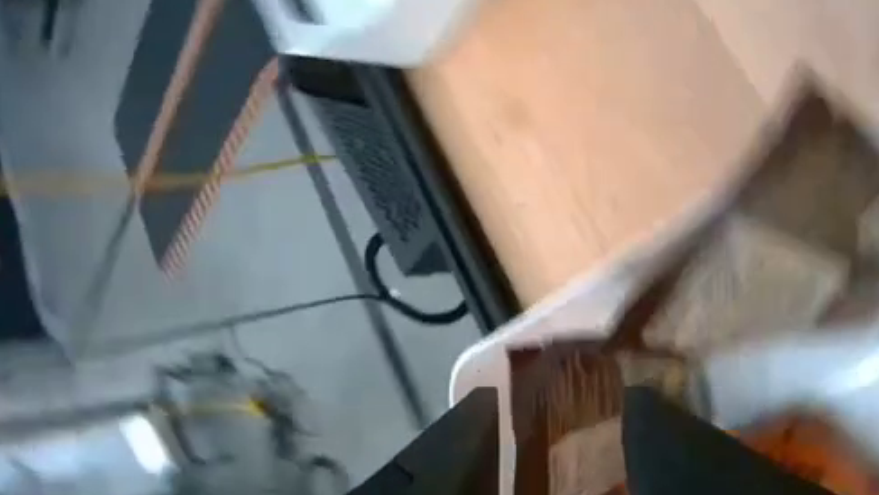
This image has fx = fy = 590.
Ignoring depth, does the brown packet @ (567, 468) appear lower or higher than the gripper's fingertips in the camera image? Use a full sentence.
In the camera image, the brown packet @ (567, 468) appears lower than the gripper's fingertips.
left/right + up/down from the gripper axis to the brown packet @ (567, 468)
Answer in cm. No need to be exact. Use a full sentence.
Aligning the claw with the brown packet @ (567, 468) in the gripper's own frame takes 1 cm to the right and 6 cm down.
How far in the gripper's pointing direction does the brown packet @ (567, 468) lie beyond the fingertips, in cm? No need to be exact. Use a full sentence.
The forward offset of the brown packet @ (567, 468) from the gripper's fingertips along the gripper's axis is 7 cm.
